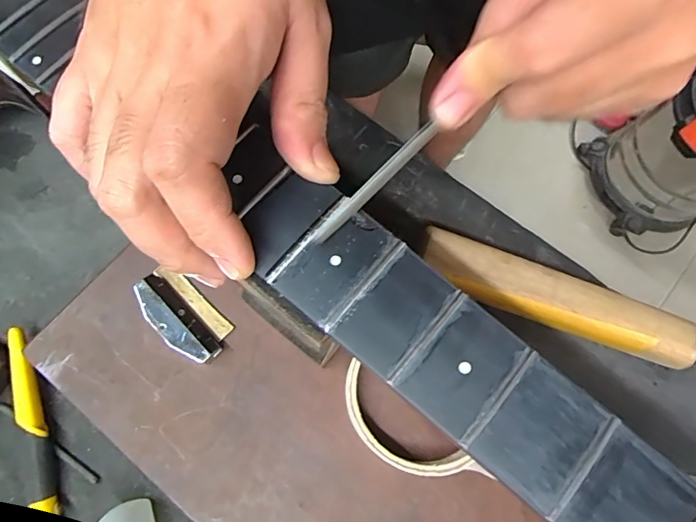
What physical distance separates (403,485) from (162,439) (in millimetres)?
137

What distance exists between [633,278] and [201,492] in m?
1.194

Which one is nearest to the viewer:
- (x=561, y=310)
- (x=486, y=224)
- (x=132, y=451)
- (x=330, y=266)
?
(x=330, y=266)

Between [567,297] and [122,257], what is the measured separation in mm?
281

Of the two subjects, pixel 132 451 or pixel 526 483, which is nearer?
pixel 526 483

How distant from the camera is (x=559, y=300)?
11.35 inches

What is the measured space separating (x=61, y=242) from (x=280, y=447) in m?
0.206

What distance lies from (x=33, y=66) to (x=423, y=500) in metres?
0.291

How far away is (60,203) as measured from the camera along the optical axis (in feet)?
1.032

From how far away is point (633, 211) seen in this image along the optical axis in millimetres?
1124

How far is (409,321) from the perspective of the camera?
17.1 cm

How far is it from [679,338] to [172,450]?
30.9cm

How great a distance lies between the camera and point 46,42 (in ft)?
0.660

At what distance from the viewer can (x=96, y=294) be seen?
0.890ft

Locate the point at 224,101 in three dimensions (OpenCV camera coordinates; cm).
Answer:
(-4.2, -5.4, 15.0)

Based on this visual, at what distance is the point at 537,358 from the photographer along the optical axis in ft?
0.555

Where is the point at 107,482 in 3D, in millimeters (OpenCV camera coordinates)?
(-145, 133, 264)

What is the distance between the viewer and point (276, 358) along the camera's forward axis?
0.268 meters

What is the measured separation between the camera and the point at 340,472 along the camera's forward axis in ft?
0.829

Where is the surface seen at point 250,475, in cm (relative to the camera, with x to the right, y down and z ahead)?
(-5.4, 11.9, 24.7)

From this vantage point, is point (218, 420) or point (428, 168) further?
point (428, 168)

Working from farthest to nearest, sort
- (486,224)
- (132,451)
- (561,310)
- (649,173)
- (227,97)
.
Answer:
(649,173) > (486,224) > (561,310) > (132,451) > (227,97)

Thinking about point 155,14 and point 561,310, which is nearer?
point 155,14
